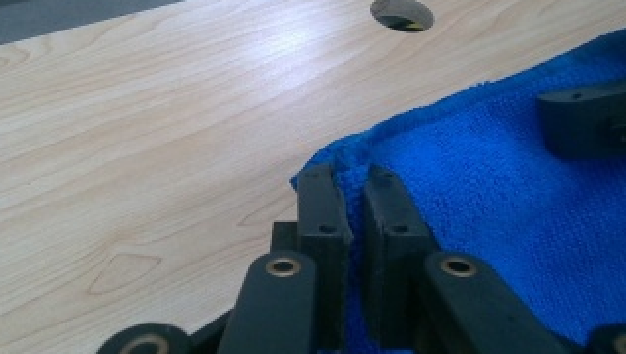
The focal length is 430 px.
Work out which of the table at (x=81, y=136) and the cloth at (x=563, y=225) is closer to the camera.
The cloth.

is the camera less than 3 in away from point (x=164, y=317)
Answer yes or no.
No.

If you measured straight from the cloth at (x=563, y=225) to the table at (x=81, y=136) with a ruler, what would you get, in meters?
~0.222 m.

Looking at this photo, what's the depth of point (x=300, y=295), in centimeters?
~6.3 cm.

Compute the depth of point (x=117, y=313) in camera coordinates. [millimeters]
~168 mm.

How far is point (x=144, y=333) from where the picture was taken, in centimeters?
~6.0 cm.

